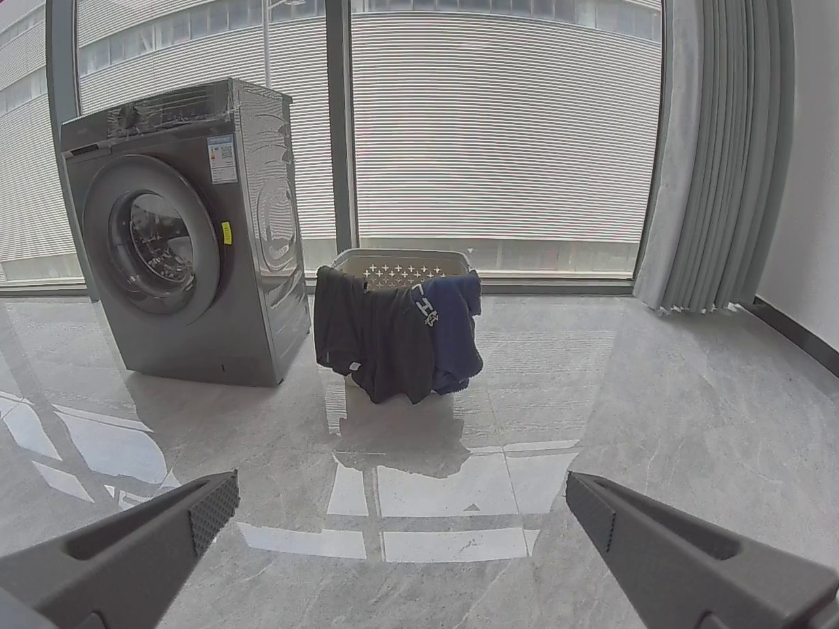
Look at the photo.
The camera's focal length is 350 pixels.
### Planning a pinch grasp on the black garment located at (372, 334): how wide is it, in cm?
29.5 cm

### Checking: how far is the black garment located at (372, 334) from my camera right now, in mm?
871 mm

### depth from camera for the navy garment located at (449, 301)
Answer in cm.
81.6 cm

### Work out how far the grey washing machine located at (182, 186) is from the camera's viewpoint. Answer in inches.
28.5 in

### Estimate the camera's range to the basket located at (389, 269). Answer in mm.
1096 mm

